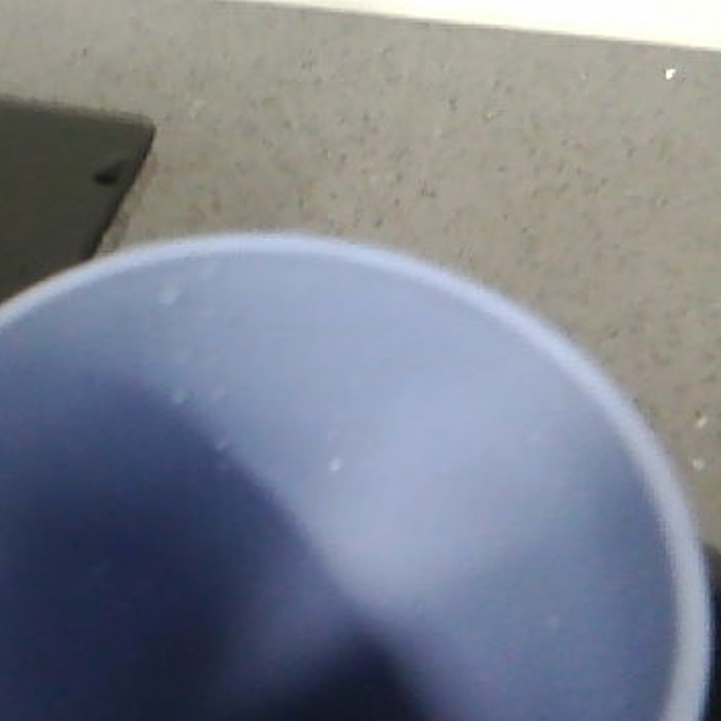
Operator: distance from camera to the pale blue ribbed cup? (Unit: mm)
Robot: Around 137 millimetres
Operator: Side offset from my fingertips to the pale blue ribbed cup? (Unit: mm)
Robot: Right: 2 millimetres
